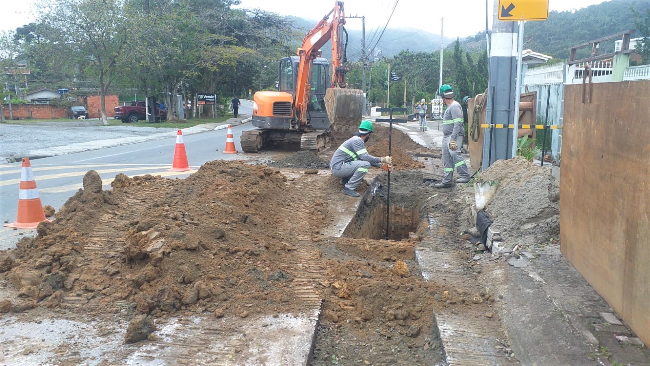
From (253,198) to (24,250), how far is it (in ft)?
9.08

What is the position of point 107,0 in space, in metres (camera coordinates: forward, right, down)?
(27.22, -11.67, -9.80)

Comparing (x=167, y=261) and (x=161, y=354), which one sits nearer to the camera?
(x=161, y=354)

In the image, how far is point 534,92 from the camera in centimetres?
939

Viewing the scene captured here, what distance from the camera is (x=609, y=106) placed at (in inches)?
147

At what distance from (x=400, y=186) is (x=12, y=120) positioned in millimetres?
32195

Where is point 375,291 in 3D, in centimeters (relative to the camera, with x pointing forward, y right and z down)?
(422, 42, 90)

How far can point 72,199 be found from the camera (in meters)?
6.27

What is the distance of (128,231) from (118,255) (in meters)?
0.44

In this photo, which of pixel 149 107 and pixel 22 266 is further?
pixel 149 107

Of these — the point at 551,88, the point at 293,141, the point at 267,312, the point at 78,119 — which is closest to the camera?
the point at 267,312

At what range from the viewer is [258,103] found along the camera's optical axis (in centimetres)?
1470

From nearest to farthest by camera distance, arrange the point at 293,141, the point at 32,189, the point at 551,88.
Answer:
1. the point at 32,189
2. the point at 551,88
3. the point at 293,141

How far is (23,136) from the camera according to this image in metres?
19.8

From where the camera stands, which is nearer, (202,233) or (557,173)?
(202,233)

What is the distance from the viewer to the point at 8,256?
472 cm

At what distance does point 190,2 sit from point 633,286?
1559 inches

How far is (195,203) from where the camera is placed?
6.11 metres

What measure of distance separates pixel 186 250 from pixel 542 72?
12.2m

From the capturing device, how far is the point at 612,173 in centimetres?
361

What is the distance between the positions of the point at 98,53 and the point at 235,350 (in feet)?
92.2

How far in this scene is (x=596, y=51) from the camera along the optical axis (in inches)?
299

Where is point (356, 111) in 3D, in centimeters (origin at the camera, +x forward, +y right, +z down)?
(1391, 87, -195)
